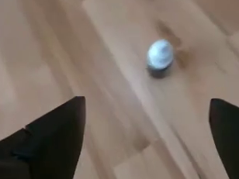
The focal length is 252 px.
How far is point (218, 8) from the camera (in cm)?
22.7
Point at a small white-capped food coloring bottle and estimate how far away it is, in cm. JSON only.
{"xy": [160, 58], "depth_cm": 17.5}
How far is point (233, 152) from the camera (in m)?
0.088
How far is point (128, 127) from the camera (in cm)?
19.5
